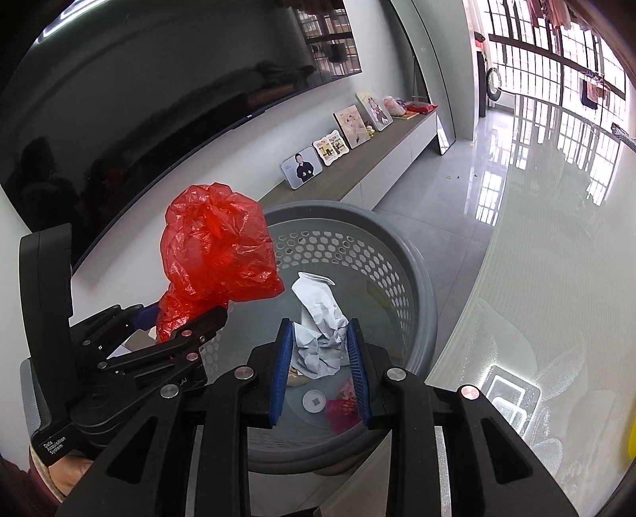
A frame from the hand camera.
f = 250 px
The distance between the lens and the point at (386, 447) is 94 mm.
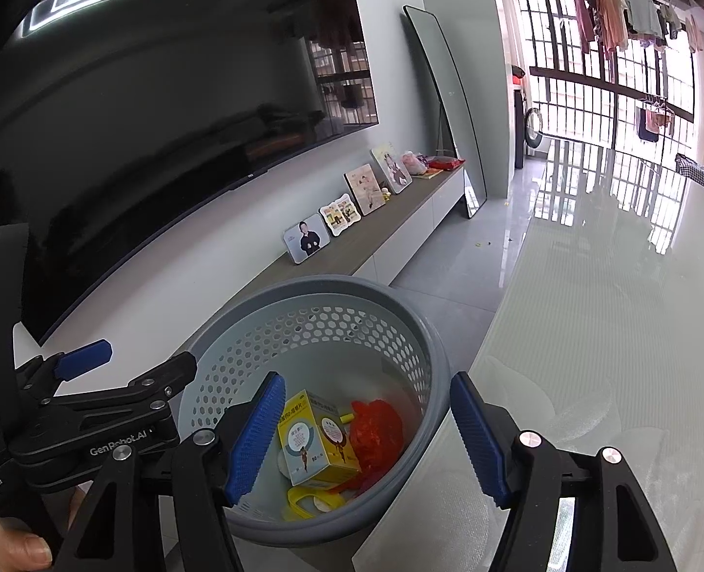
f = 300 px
The distance between the lens and the point at (522, 84) is 2223 mm.
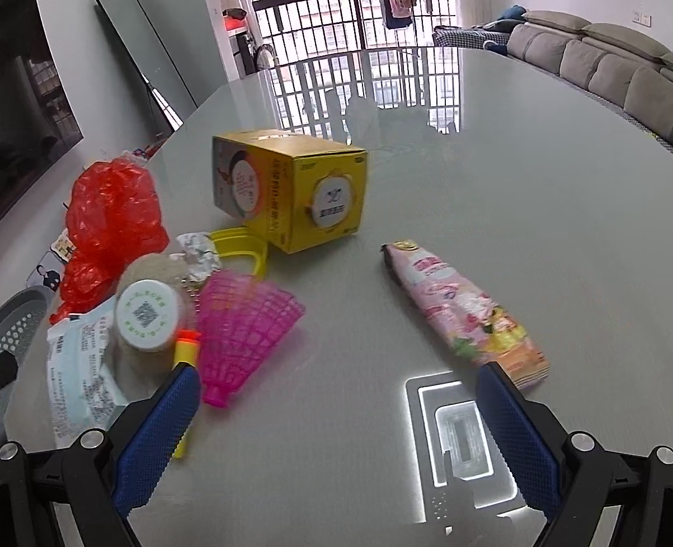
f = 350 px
The distance between the lens and the point at (518, 454) is 75 mm.
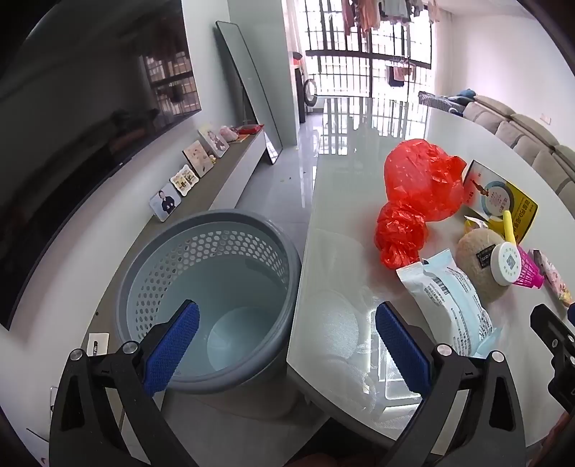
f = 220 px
The distance between the lens and the point at (413, 92) is 2632 mm.
